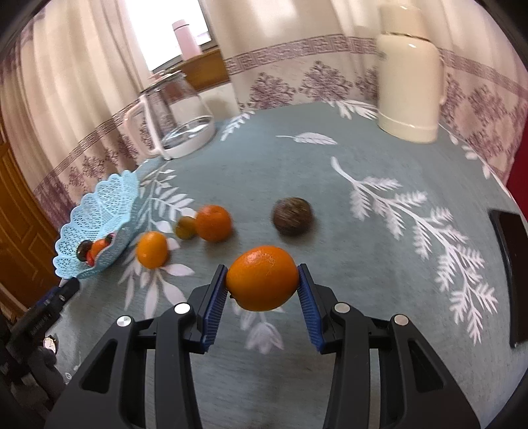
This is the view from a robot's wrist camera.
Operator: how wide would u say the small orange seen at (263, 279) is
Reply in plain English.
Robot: The small orange seen at (263, 279) measures 3.9 cm across.
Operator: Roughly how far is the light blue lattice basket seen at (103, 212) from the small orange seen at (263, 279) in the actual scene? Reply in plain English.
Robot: A string stretched from the light blue lattice basket seen at (103, 212) to the small orange seen at (263, 279) would measure 37.4 cm.
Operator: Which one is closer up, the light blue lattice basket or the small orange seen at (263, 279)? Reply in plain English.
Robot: Of the light blue lattice basket and the small orange seen at (263, 279), the one in front from the camera's view is the small orange.
